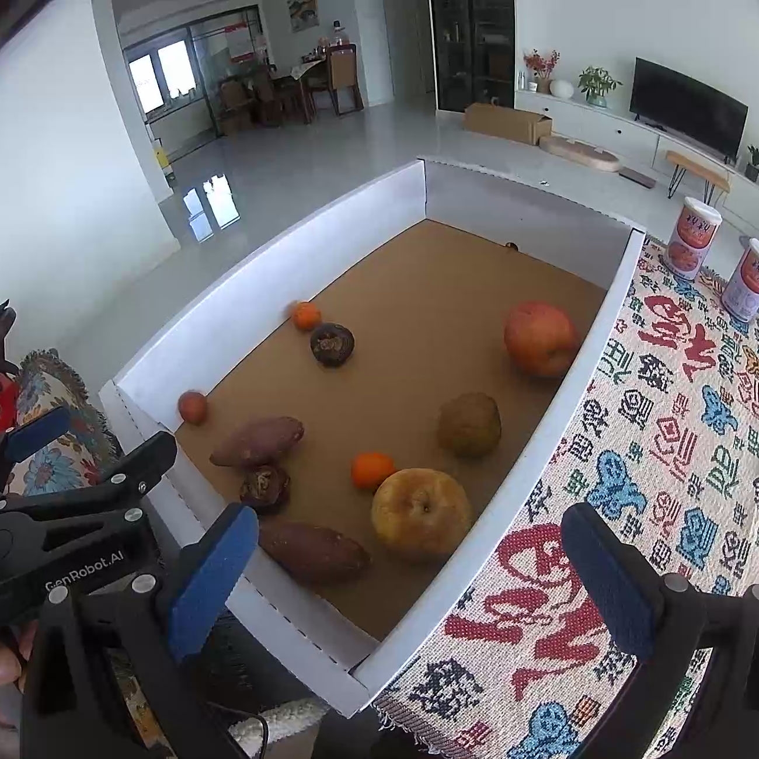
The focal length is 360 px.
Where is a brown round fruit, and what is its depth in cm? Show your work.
Location: (469, 425)
Opposite edges: (468, 393), (468, 459)
Size in pixels = 459 - 393 = 66 px
True size ≈ 5.0 cm
Distance from the camera = focal length · true size / size in pixels = 360 · 5.0 / 66 = 27.3 cm
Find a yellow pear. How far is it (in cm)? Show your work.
Location: (421, 514)
Opposite edges: (389, 552), (450, 476)
Size in pixels = √((450 - 389)² + (552 - 476)²) = 97 px
True size ≈ 6.4 cm
Distance from the camera = focal length · true size / size in pixels = 360 · 6.4 / 97 = 23.8 cm
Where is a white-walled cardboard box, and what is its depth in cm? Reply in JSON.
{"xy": [285, 240], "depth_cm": 32.3}
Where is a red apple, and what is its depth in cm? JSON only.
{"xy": [539, 339], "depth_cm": 27.8}
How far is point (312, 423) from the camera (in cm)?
31.6
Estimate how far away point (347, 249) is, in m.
0.407
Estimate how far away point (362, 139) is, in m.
2.299
